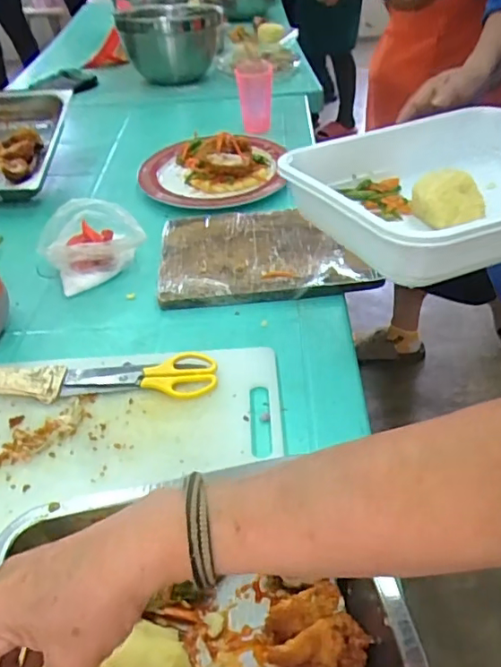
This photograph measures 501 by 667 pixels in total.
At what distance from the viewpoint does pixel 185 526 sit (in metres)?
0.261

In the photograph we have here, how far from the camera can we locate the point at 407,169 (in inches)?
25.86

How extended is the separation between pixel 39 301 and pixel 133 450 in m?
0.300

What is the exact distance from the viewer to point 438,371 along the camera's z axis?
1487 millimetres

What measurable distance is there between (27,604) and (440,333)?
1.369m

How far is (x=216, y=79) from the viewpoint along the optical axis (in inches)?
49.76

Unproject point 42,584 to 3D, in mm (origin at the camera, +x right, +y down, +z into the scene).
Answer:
(-99, 120, 264)

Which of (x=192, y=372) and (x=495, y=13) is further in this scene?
(x=495, y=13)

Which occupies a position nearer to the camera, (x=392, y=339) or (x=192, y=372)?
(x=192, y=372)

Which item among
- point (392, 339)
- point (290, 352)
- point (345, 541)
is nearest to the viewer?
point (345, 541)

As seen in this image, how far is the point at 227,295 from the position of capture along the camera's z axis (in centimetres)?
65.3

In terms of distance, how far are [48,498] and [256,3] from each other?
5.778ft

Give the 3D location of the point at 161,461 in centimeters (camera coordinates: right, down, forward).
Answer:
(-7.6, 11.0, 47.6)

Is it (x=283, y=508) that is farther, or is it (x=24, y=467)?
(x=24, y=467)

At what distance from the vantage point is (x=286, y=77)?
127.7cm

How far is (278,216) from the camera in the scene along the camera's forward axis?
2.480 ft

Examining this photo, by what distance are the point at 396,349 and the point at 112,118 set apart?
3.021 ft

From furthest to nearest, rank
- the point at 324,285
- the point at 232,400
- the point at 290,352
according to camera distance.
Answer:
the point at 324,285
the point at 290,352
the point at 232,400

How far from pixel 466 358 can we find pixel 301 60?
2.851 ft

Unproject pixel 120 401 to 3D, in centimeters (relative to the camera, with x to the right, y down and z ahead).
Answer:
(-12.5, 6.6, 53.4)

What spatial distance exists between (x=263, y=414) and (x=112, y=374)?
6.18 inches

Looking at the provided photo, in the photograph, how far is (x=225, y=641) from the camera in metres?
0.368

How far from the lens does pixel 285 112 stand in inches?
45.83
